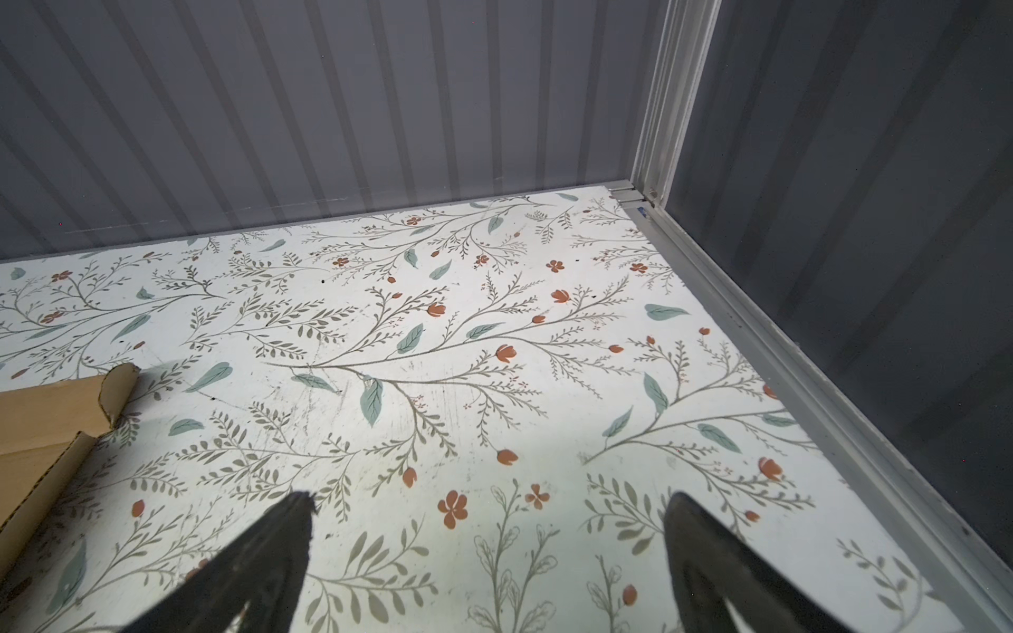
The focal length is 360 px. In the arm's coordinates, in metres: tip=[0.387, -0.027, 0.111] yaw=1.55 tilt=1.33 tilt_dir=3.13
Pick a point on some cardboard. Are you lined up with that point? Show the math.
Cardboard: at (75, 403)
Going straight down, the gripper lands at: (494, 609)
Gap right in the picture ~ -0.283 m
Gap up in the picture ~ 0.108 m
Picture right, in the arm's axes = (cos(yaw), sin(yaw)) = (cos(1.55), sin(1.55)) = (0.021, 1.000)
Picture up, in the arm's axes = (-sin(yaw), cos(yaw)) = (-1.000, 0.021)
Move = gap right * picture right + gap up * picture up = -0.283 * (0.021, 1.000) + 0.108 * (-1.000, 0.021) = (-0.114, -0.281) m
Goal = tip + move = (0.387, -0.027) + (-0.114, -0.281) = (0.273, -0.308) m
Distance to move = sqrt((-0.114)**2 + (-0.281)**2) = 0.303 m
Lined up (within 0.02 m)? 0.303 >= 0.02, so no
